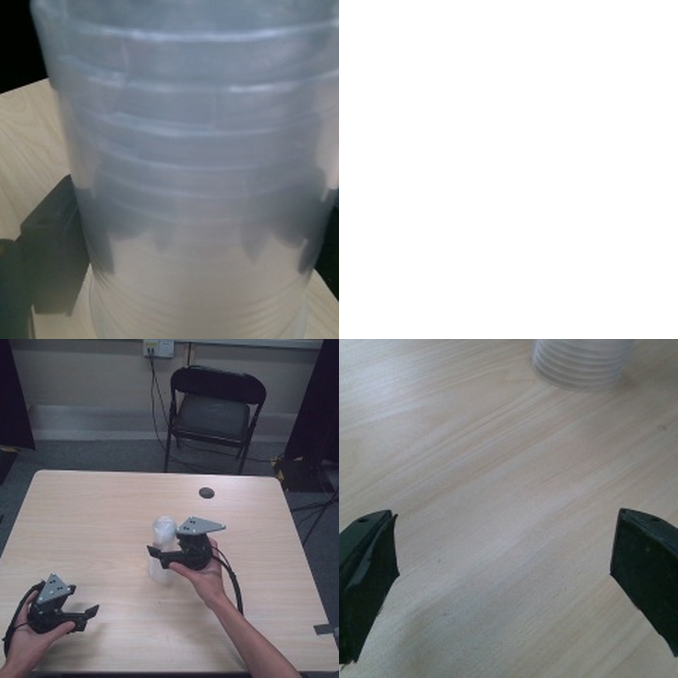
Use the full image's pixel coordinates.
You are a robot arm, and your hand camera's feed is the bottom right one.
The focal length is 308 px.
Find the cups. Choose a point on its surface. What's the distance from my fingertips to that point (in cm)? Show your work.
Where the fingertips would meet: at (501, 529), depth ~ 11.4 cm
Cups: at (581, 362), depth ~ 20.7 cm
Forward = object depth - fingertip depth = 20.7 - 11.4 = 9.3 cm
Right of the fingertips ~ 6.3 cm
Down from the fingertips ~ -10.7 cm
Distance = sqrt(forward**2 + right**2 + down**2) = sqrt(9.3**2 + 6.3**2 + (-10.7)**2) = 15.5 cm
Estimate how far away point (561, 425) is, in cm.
20.1
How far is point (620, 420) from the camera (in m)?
0.208
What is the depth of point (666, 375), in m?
0.243
